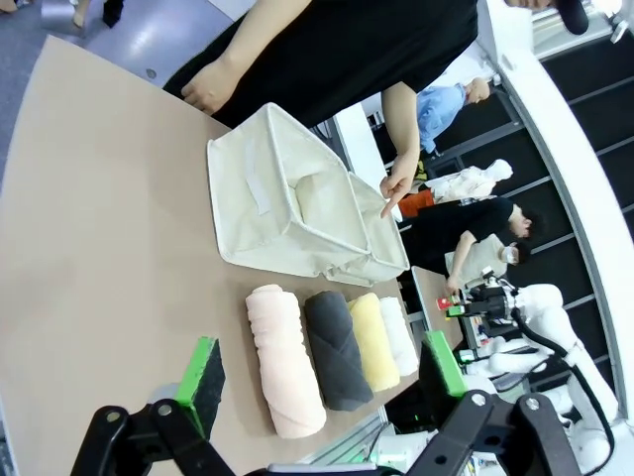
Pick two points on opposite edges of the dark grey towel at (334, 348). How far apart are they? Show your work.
Real size ≈ 20.7 cm
Edges: (319, 294), (352, 409)
Size in the image = √((352 − 319)² + (409 − 294)²) = 120 px
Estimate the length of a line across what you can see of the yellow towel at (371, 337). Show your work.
Real size ≈ 20.5 cm
Edges: (360, 297), (385, 388)
Size in the image = √((385 − 360)² + (388 − 297)²) = 94 px
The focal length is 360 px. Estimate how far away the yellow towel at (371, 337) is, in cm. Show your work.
Distance = focal length × real size / size in the image = 360 × 20.5 / 94 = 78.5 cm
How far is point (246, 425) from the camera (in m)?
0.418
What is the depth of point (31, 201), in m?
0.273
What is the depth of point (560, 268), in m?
3.372
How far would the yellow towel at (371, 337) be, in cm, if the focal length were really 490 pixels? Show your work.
Distance = focal length × real size / size in the image = 490 × 20.5 / 94 = 106.9 cm
